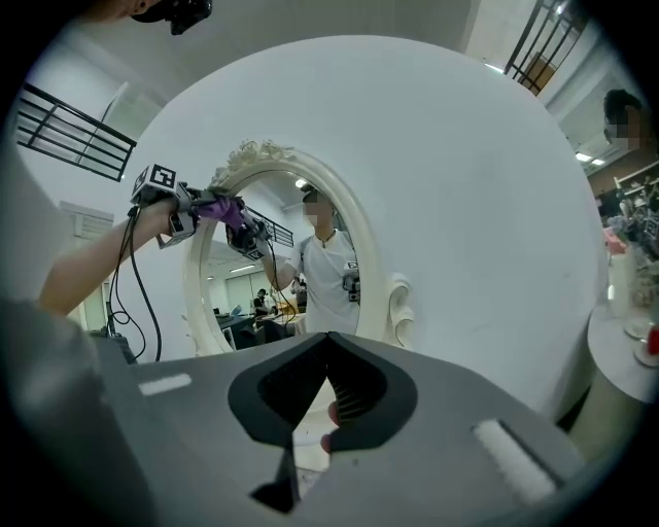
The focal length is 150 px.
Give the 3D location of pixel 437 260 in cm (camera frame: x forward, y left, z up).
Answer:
(26.8, -20.8, -0.3)

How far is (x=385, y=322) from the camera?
259 mm

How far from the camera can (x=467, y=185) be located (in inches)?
10.25

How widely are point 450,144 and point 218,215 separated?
2.032ft

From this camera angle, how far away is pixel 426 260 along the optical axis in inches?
10.70

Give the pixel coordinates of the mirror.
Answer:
[273,257]

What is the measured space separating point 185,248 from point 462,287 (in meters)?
0.714

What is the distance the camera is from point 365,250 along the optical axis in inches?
10.84

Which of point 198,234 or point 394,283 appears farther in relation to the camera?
point 198,234

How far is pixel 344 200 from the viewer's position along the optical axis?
0.289 meters

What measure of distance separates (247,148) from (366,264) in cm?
40.9

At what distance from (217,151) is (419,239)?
63.9cm

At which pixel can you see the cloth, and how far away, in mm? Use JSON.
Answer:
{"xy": [222, 209], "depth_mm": 360}

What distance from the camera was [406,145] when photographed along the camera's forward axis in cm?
28.9

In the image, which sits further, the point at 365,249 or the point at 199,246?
the point at 199,246

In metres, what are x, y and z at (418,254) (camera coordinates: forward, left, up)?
(0.275, -0.170, 0.009)

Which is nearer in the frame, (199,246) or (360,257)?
(360,257)

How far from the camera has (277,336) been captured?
2045 mm

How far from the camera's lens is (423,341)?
0.262m
